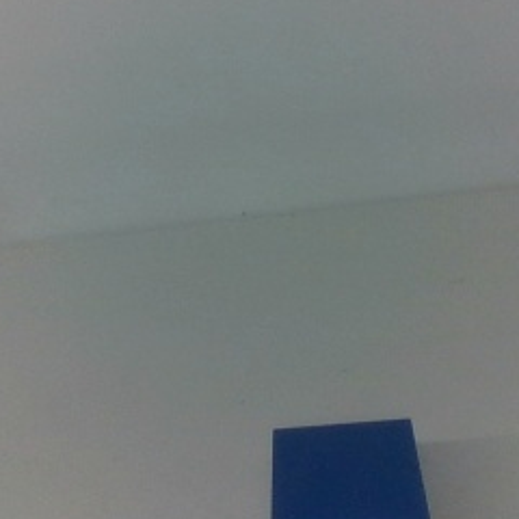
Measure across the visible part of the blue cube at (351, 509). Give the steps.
Actual size ~ 5.1 cm
Edges: (270, 515), (427, 504)
Apparent size = sqrt((427 - 270)**2 + (515 - 504)**2) = 157 px
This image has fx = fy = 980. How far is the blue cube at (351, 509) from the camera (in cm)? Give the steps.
Distance from the camera = focal length * actual size / apparent size = 980 * 5.1 / 157 = 31.8 cm
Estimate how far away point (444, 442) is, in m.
0.413
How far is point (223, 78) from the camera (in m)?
0.606
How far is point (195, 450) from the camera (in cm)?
43.0
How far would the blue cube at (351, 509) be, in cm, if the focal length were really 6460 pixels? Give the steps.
Distance from the camera = focal length * actual size / apparent size = 6460 * 5.1 / 157 = 209.8 cm
